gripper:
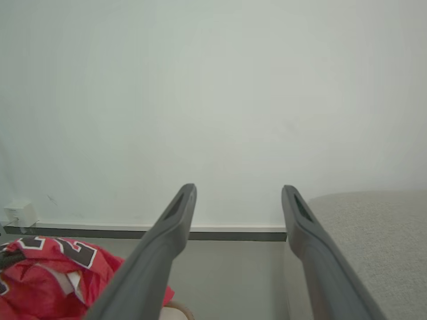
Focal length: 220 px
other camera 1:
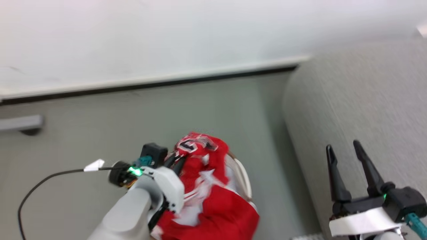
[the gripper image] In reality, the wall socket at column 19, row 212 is 10.1 centimeters wide.
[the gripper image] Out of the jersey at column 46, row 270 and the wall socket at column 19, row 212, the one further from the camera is the wall socket.
